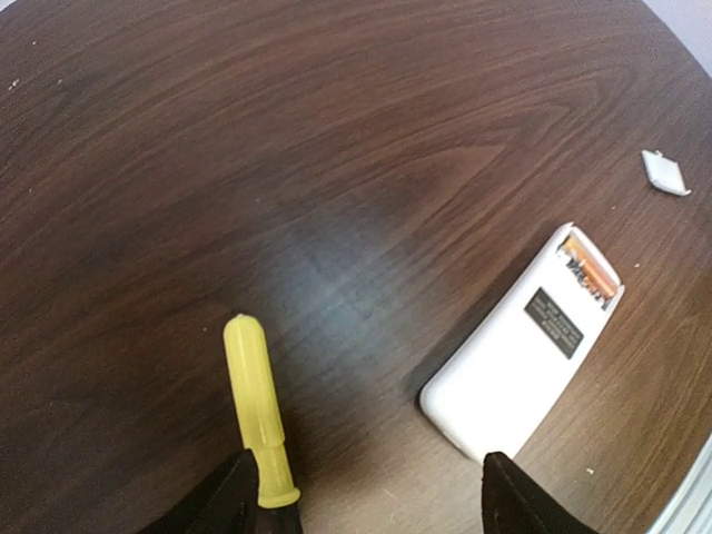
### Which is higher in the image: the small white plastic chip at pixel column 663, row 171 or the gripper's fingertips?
the small white plastic chip at pixel column 663, row 171

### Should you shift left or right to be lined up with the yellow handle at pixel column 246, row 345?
left

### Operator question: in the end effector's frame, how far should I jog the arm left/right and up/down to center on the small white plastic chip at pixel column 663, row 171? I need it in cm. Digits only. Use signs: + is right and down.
(24.3, -7.0)

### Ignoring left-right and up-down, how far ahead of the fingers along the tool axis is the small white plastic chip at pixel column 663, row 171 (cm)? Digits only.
18.7

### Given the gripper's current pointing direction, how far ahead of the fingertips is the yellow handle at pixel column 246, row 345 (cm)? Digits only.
5.8

